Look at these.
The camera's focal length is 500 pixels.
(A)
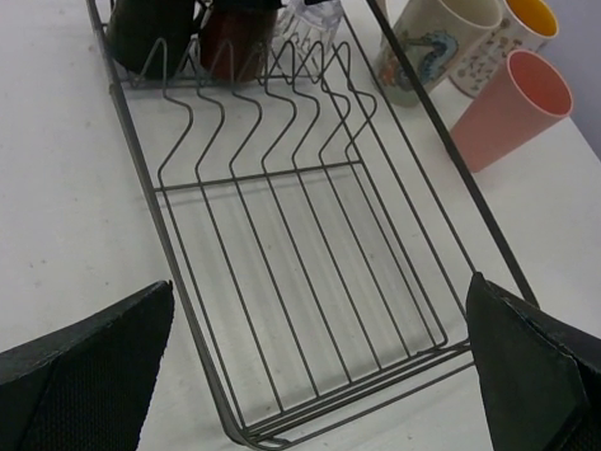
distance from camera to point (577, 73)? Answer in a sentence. The estimated depth of point (577, 73) from the camera is 0.748 m.
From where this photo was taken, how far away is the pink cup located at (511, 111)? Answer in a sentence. As far as I can tell, the pink cup located at (511, 111) is 0.489 m from the camera.
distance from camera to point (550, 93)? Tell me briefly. Along the camera's viewing axis, point (550, 93) is 0.519 m out.
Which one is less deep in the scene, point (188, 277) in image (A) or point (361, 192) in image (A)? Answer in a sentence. In the comparison between point (188, 277) in image (A) and point (361, 192) in image (A), the closer to the camera is point (188, 277) in image (A).
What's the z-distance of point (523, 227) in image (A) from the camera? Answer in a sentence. Point (523, 227) in image (A) lies at roughly 0.569 m from the camera.
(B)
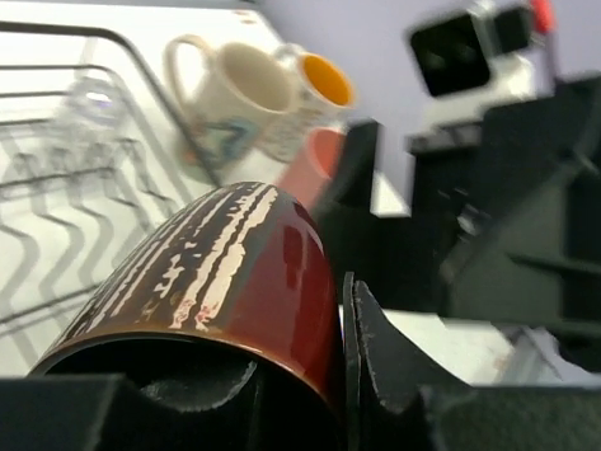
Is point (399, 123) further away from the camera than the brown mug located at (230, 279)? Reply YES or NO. YES
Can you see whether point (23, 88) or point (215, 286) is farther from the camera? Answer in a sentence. In this photo, of point (23, 88) and point (215, 286), the more distant one is point (23, 88).
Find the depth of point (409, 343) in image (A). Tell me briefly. Point (409, 343) in image (A) is at a depth of 0.440 m.
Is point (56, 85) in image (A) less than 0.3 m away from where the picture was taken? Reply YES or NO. NO
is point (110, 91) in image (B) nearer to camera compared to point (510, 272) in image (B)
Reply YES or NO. NO
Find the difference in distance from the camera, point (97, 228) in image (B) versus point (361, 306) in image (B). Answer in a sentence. The offset in depth of point (97, 228) in image (B) relative to point (361, 306) in image (B) is 0.353 m.
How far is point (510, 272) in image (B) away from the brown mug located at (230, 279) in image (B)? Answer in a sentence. Point (510, 272) in image (B) and the brown mug located at (230, 279) in image (B) are 0.098 m apart.
